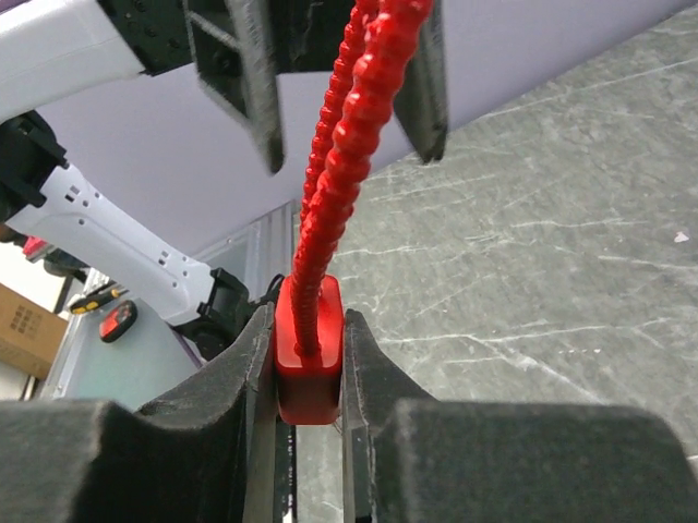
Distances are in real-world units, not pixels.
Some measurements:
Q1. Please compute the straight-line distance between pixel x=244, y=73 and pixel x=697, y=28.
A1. approx. 689 millimeters

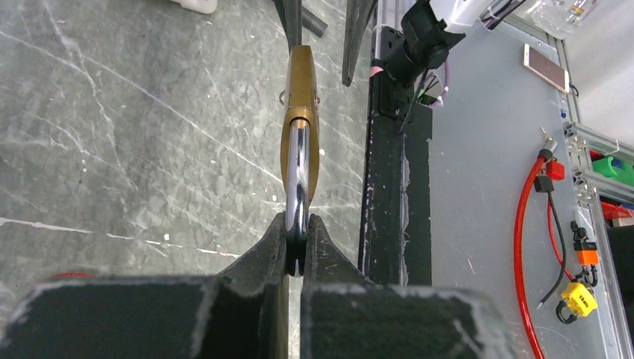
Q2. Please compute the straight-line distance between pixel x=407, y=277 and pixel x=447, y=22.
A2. approx. 367 millimeters

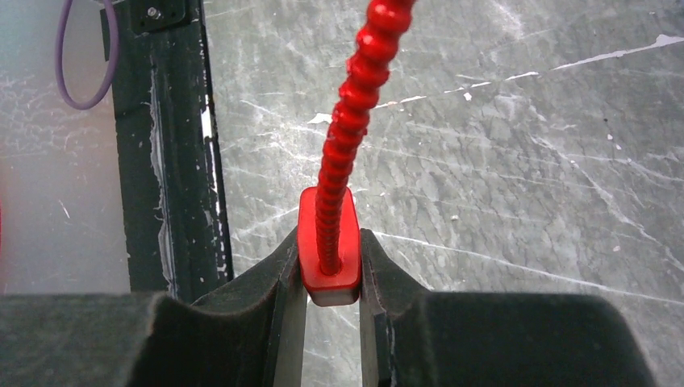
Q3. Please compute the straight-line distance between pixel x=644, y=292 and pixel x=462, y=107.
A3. approx. 212 millimeters

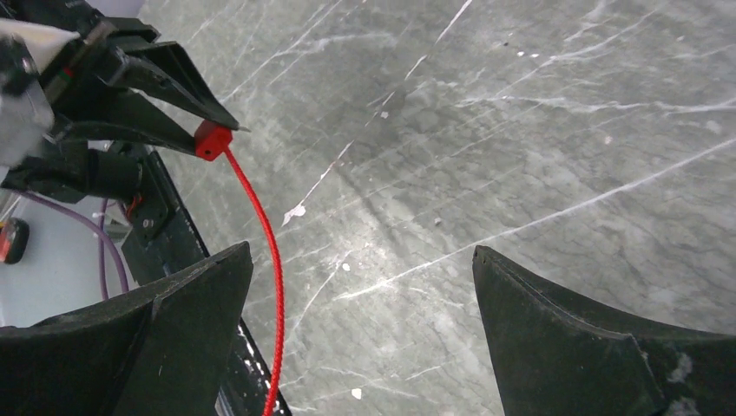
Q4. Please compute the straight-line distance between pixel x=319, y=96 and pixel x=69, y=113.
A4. approx. 212 millimeters

